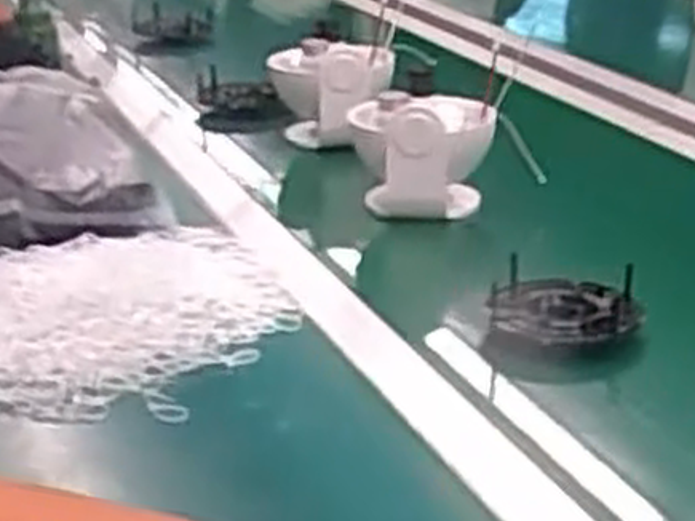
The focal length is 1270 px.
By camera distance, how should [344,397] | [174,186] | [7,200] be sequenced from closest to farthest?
[344,397], [7,200], [174,186]

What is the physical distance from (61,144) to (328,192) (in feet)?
0.967

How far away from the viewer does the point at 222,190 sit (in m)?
1.138

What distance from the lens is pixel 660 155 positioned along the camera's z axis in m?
1.163

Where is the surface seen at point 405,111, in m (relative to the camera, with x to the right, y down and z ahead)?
(0.045, -0.113, 0.975)

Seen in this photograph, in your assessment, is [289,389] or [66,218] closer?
[289,389]

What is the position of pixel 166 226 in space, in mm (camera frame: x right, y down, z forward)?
(-132, -25, 965)

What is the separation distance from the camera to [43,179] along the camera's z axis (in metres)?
0.962

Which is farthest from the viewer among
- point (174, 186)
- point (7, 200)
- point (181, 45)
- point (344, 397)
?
point (181, 45)

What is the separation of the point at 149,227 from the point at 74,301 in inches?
5.74

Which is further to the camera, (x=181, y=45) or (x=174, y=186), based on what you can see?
(x=181, y=45)

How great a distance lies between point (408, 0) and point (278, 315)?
1.026 metres

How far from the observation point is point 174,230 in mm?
966

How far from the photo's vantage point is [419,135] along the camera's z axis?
978mm

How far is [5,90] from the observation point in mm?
1099

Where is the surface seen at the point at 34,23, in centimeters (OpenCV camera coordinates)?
(-38.0, -28.8, 162.4)

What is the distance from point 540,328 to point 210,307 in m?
0.214

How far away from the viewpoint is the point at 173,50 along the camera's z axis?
1.608 meters

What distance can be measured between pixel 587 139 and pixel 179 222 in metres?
0.460

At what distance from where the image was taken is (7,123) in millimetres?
1022

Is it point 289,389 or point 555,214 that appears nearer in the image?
point 289,389

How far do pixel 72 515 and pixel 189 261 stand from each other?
0.604 m

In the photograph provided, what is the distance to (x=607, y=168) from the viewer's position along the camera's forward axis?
3.709ft
